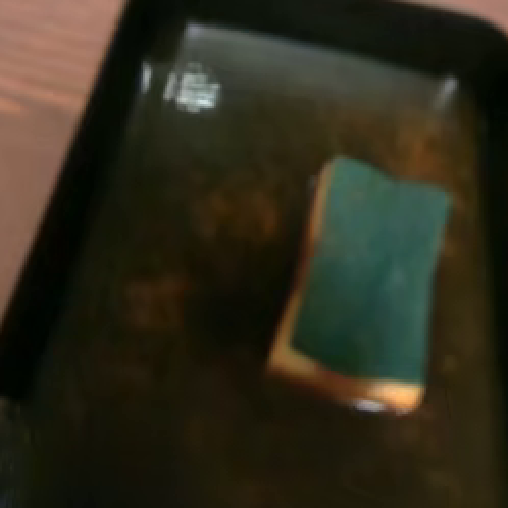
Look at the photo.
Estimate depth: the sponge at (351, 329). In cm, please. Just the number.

23.2

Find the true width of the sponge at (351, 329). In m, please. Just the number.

0.049

